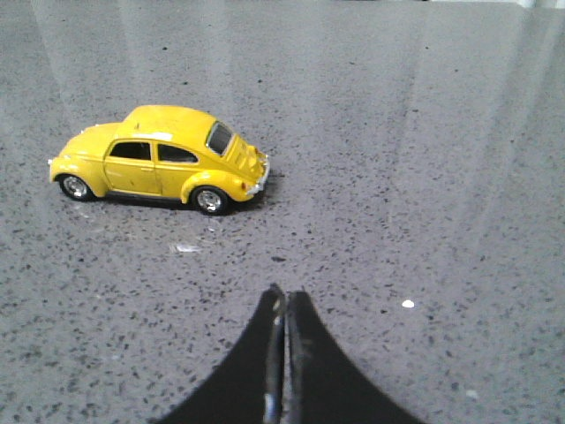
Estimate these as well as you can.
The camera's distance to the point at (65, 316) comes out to 6.6 inches.
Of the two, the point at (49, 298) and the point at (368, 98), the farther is the point at (368, 98).
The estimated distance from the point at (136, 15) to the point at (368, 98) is 13.1 inches.
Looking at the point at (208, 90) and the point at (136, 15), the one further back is the point at (136, 15).
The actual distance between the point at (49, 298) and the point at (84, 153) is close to 2.9 inches.
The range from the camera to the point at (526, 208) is 8.9 inches.
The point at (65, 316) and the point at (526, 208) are 8.7 inches apart.
